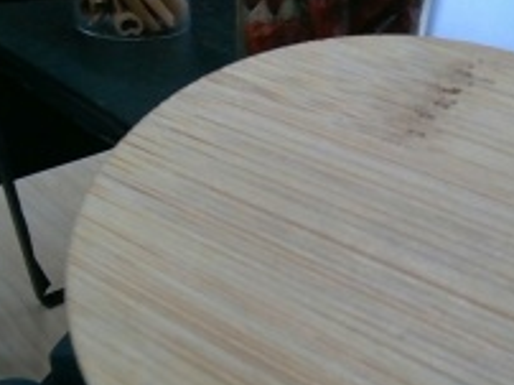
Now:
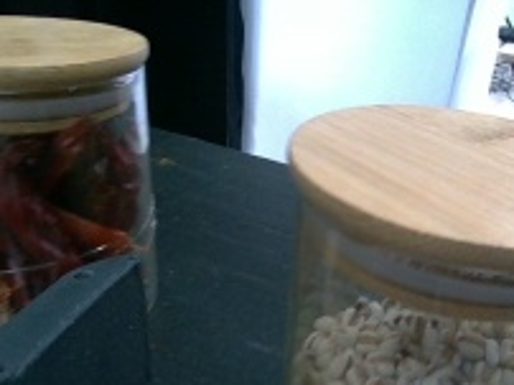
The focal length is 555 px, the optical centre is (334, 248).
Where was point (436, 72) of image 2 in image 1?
out of view
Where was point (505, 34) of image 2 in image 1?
out of view
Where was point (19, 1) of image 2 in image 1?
out of view
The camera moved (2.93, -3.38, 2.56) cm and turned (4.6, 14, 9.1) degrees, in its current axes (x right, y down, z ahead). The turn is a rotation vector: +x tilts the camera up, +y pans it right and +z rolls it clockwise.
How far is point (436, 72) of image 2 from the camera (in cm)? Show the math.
Same point in image 1: out of view, so can't triangulate
Depth ≈ 167.4 cm
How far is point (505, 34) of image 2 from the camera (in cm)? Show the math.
Same point in image 1: out of view, so can't triangulate
Depth ≈ 148.4 cm
